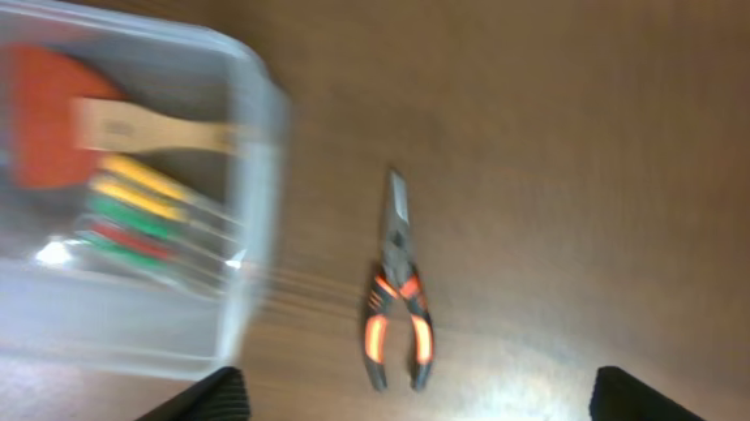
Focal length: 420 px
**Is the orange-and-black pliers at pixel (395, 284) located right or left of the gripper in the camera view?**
Left

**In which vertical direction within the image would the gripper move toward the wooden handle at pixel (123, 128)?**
Up

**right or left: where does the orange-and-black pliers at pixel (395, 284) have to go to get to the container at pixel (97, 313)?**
Left

